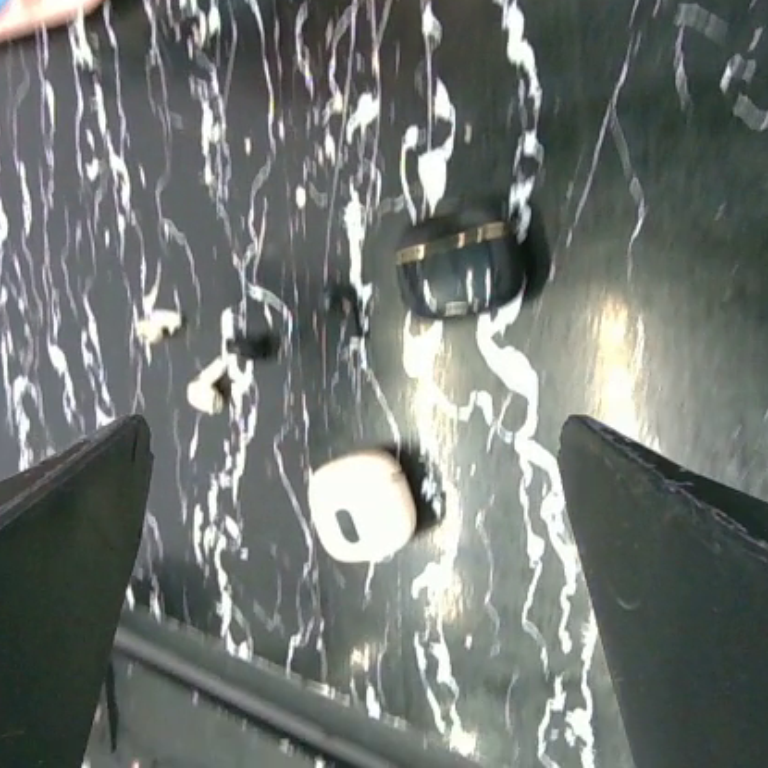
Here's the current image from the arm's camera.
How much more forward travel do the fingers need to be level with the charging case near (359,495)? I need it in inches. No need to be exact.
3 inches
